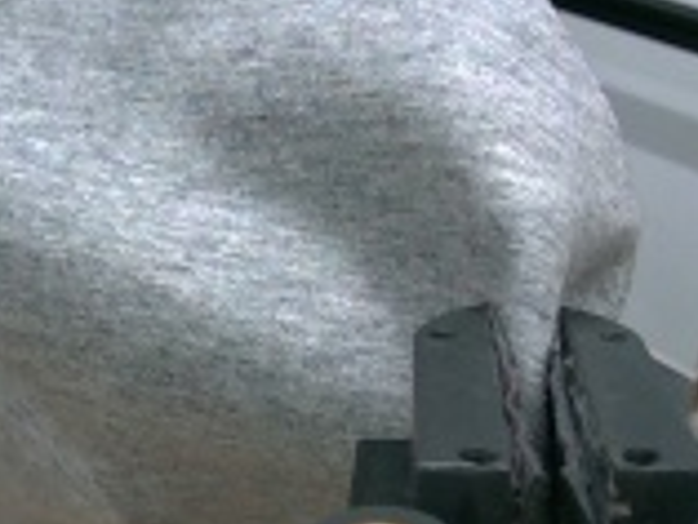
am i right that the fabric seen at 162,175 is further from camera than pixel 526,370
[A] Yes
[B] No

A

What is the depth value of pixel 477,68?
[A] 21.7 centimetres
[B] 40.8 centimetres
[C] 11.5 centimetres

C

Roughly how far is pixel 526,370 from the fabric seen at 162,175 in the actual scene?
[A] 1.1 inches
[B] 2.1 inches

B

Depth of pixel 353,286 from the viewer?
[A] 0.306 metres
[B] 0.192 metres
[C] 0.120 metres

C

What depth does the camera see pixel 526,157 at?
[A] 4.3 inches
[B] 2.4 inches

A

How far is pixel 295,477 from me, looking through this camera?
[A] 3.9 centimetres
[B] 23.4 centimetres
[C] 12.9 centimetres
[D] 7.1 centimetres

C

